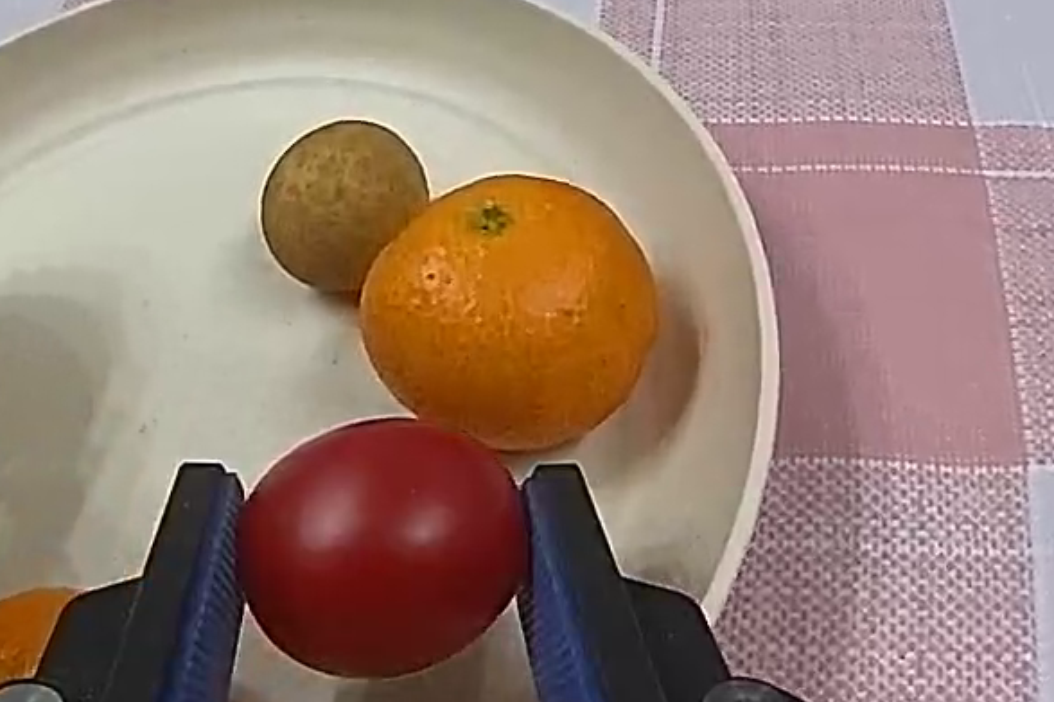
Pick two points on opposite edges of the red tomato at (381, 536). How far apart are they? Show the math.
Physical size ≈ 2.7 cm
Endpoints: (371, 421), (394, 676)
Size in the image = sqrt((394 - 371)^2 + (676 - 421)^2) = 256 px
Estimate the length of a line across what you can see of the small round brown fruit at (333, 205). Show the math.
Physical size ≈ 2.8 cm
Endpoints: (283, 270), (391, 131)
Size in the image = sqrt((391 - 283)^2 + (270 - 131)^2) = 176 px
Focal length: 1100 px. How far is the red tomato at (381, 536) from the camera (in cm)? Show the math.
Distance = focal length * physical size / size in the image = 1100 * 2.7 / 256 = 11.6 cm
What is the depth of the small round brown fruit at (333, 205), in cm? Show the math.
Distance = focal length * physical size / size in the image = 1100 * 2.8 / 176 = 17.5 cm
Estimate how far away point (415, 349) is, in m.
0.145
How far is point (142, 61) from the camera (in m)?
0.231
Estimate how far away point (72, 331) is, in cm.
19.6
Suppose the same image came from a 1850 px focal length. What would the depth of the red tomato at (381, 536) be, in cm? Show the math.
Distance = focal length * physical size / size in the image = 1850 * 2.7 / 256 = 19.5 cm
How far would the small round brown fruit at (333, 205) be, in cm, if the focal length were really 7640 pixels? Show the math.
Distance = focal length * physical size / size in the image = 7640 * 2.8 / 176 = 121.5 cm
